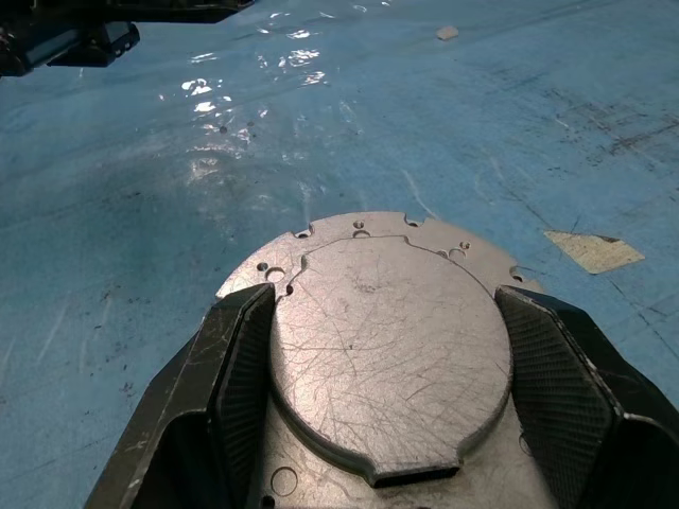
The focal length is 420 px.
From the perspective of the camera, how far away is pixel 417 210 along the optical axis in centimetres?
19.3

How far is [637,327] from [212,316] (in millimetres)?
141

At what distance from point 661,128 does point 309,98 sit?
0.671 ft

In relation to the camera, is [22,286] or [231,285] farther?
[22,286]

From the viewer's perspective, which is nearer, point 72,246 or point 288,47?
point 72,246

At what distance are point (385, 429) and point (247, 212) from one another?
14.8 centimetres

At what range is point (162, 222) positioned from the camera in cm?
20.7

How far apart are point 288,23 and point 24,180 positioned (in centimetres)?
27.5

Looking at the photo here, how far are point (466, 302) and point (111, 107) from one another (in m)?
0.317

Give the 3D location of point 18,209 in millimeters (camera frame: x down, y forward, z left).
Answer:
(-26, 230, 177)

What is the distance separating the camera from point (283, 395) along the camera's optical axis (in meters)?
0.083

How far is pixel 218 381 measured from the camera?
2.66 inches

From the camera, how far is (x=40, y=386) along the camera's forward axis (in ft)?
0.492

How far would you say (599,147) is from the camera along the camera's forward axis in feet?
0.700

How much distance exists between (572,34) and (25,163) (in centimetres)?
39.6

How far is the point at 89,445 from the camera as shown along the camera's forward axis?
133 millimetres

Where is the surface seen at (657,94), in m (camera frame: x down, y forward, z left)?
(-0.095, 0.242, -0.187)

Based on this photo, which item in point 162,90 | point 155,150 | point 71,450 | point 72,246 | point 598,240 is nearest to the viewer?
point 71,450

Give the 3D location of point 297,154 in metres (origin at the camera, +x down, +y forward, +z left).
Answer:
(-0.058, 0.237, 0.022)

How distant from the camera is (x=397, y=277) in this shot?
0.338ft

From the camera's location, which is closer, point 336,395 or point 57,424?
point 336,395

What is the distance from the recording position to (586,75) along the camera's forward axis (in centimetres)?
26.6

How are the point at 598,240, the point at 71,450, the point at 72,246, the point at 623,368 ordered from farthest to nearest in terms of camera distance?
the point at 72,246, the point at 598,240, the point at 71,450, the point at 623,368
